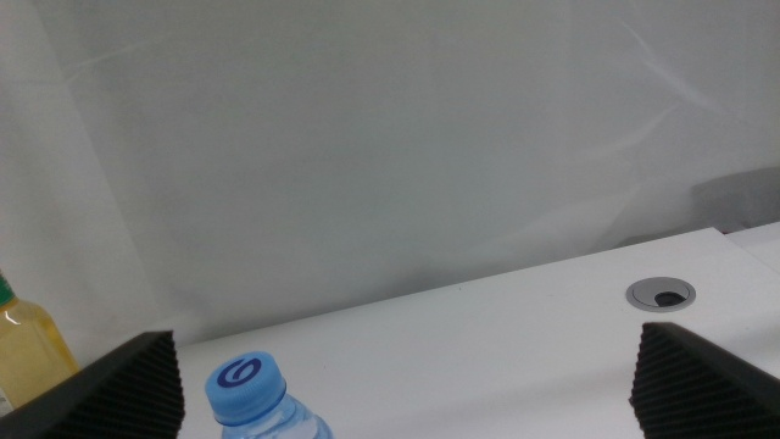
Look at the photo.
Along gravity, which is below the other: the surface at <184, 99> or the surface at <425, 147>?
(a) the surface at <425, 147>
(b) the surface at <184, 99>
(a) the surface at <425, 147>
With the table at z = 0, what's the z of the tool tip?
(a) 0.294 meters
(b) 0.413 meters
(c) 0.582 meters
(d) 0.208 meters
(d) 0.208 meters
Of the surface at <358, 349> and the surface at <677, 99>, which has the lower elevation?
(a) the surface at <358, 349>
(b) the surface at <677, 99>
(a) the surface at <358, 349>
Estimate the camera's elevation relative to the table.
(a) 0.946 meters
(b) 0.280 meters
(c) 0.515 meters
(b) 0.280 meters
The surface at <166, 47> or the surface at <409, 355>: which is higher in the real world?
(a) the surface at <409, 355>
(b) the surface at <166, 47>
(b) the surface at <166, 47>
